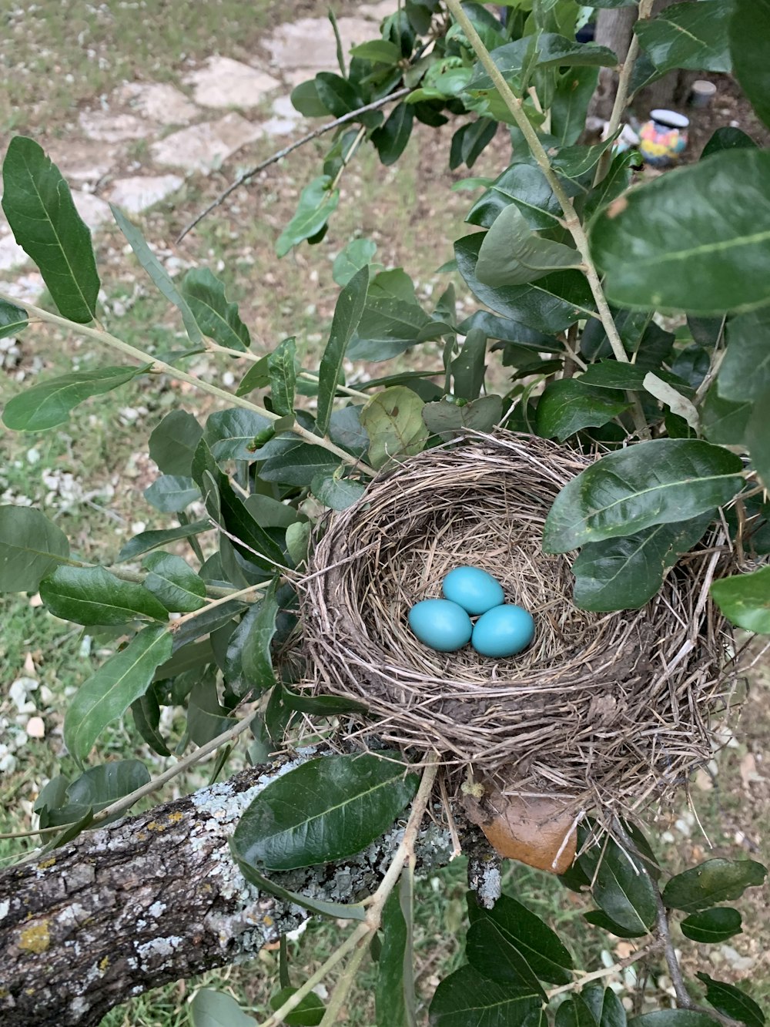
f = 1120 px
the pale blue egg located at x=473, y=589_width (inches): 0.8
approx. length of the pale blue egg located at x=473, y=589 (inches): 1.2
the pale blue egg located at x=473, y=589 distance from the blue egg located at x=440, y=625 (inches): 1.1
